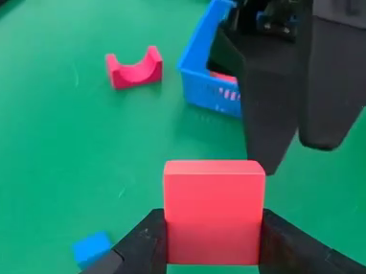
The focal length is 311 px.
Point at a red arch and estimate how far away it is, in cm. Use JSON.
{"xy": [133, 69], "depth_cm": 37.4}
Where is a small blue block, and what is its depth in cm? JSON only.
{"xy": [91, 250], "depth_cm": 24.9}
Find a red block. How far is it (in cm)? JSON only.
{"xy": [214, 205], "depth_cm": 9.5}
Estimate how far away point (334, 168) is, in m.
0.330
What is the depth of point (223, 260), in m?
0.100
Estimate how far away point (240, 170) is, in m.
0.094
